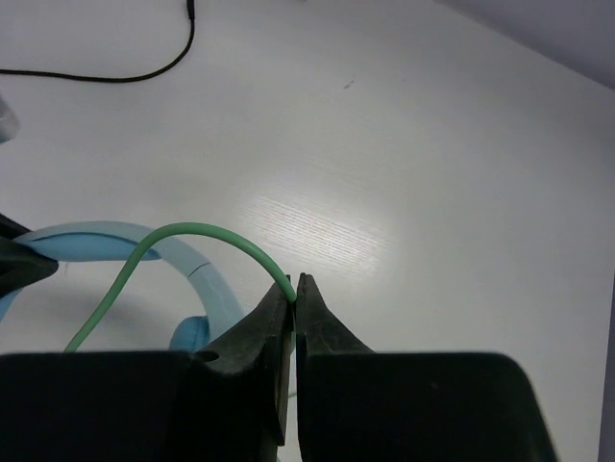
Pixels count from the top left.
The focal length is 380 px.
Q: Give me the depth of the spot at pixel (x=556, y=187).
A: 0.536 m.
Q: Give me the depth of the spot at pixel (x=381, y=113).
A: 0.489 m.
Q: Give me the depth of the spot at pixel (x=433, y=145).
A: 0.499 m.
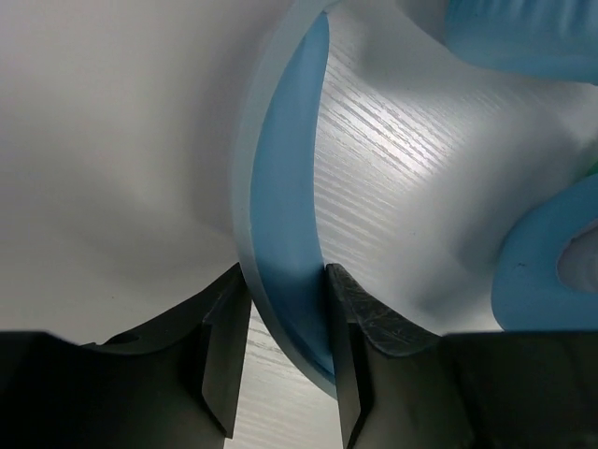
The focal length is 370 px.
Q: Give me the depth of the spot at pixel (x=189, y=72).
A: 0.135 m.
Q: Give me the depth of the spot at pixel (x=126, y=143).
A: 0.136 m.
Q: Give me the depth of the spot at pixel (x=401, y=19).
A: 0.147 m.
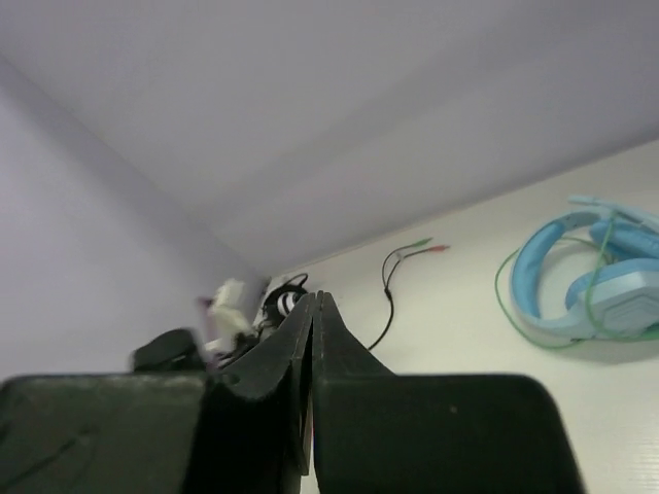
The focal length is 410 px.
Q: Give me the depth of the spot at pixel (x=246, y=141).
A: 0.860 m.
Q: Give me the depth of the spot at pixel (x=525, y=219).
A: 0.690 m.
Q: Give me the depth of the spot at pixel (x=374, y=48).
A: 0.653 m.
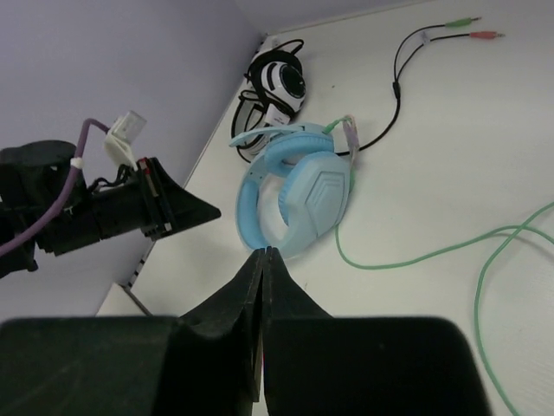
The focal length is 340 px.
Q: Give me the depth of the spot at pixel (x=464, y=192).
A: 0.397 m.
Q: Give me the depth of the spot at pixel (x=252, y=388).
A: 0.081 m.
Q: Give me the depth of the spot at pixel (x=532, y=374).
A: 0.295 m.
